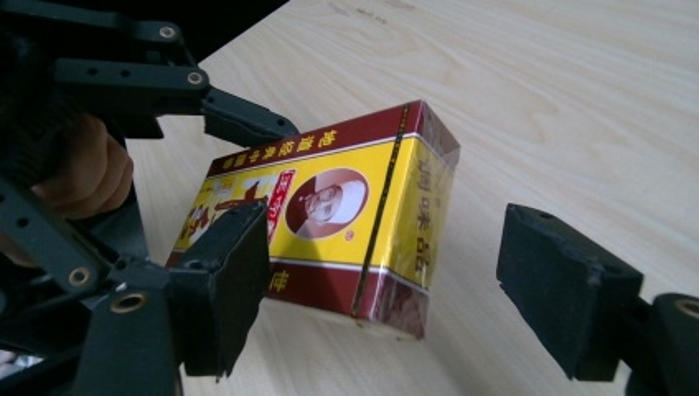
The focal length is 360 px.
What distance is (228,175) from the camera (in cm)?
15.1

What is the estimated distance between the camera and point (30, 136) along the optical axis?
125mm

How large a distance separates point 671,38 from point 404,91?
154 mm

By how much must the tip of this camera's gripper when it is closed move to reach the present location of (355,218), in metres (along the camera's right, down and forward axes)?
(-0.007, -0.001, -0.019)

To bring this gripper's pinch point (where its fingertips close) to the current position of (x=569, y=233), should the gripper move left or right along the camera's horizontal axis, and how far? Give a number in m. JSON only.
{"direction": "right", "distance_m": 0.039}

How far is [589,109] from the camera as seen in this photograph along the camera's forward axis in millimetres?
196

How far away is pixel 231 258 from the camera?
7.0 centimetres

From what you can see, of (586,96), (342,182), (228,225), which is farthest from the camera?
(586,96)

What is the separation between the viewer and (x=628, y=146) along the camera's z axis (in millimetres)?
176

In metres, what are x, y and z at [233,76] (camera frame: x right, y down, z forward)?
(-0.118, -0.123, 0.364)

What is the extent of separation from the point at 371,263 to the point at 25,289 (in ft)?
0.346

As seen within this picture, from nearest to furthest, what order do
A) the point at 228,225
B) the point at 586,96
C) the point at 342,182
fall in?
the point at 228,225, the point at 342,182, the point at 586,96

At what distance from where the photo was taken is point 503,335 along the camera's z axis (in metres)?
0.150

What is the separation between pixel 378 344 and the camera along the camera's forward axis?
0.543 ft

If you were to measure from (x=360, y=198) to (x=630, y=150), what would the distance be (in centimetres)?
15.9

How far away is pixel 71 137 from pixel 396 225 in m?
0.150

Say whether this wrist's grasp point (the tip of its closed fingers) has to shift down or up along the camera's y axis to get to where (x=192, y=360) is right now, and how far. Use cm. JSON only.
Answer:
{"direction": "down", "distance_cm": 2.5}

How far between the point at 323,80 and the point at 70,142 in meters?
0.195

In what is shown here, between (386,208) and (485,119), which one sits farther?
(485,119)

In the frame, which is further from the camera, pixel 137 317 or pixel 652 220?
pixel 652 220

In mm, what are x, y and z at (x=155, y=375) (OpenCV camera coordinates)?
(-26, 24, 48)

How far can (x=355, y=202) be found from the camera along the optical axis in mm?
96

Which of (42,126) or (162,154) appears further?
(162,154)

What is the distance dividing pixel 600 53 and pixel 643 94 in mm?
41

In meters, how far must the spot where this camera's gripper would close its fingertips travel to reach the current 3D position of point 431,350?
0.079

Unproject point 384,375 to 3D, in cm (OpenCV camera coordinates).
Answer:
(1.6, 7.8, 15.7)

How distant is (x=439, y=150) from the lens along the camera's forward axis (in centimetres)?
10.1
